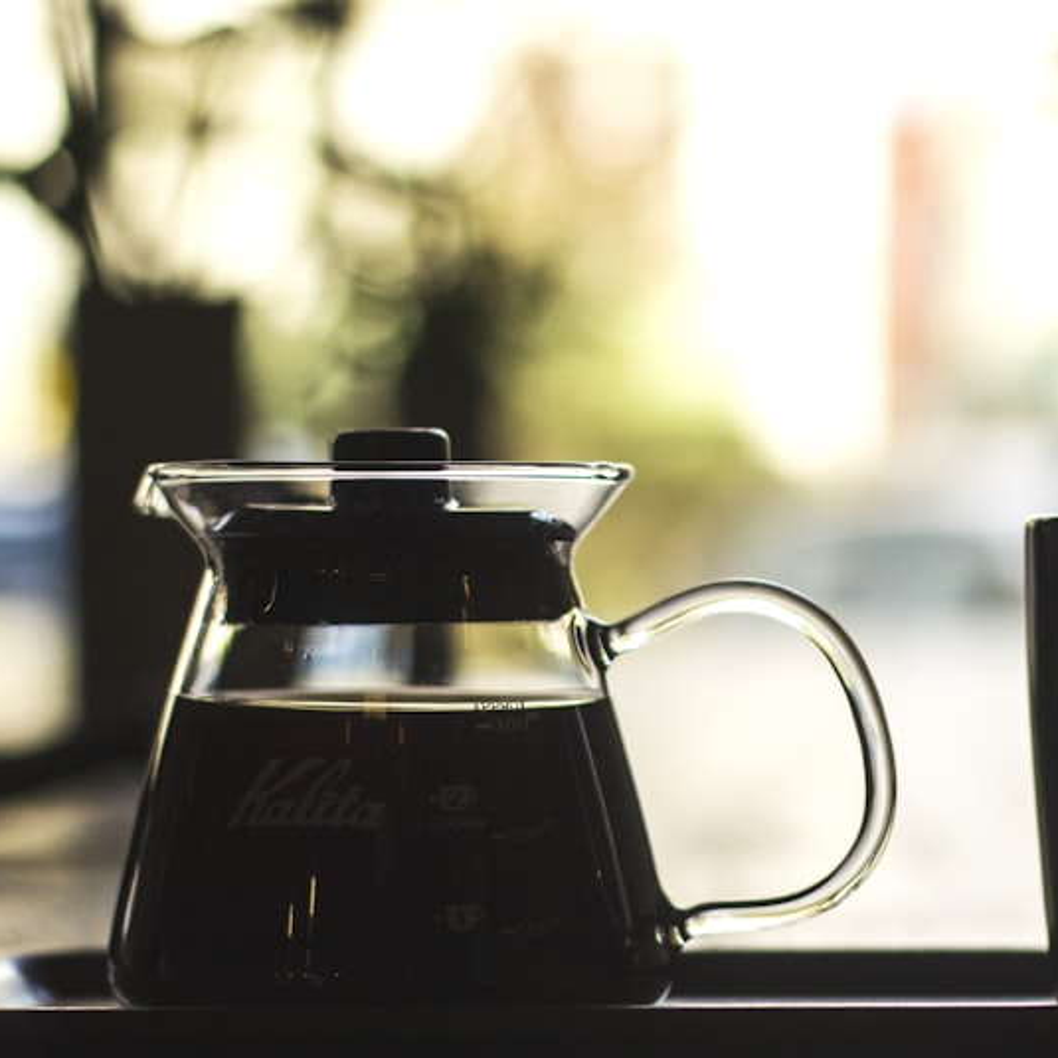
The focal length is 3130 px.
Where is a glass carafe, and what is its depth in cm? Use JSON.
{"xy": [418, 746], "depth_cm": 57.5}
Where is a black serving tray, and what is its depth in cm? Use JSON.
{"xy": [778, 1033], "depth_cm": 58.1}
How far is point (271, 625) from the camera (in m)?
0.601
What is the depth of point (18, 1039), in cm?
57.3
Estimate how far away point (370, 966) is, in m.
0.570
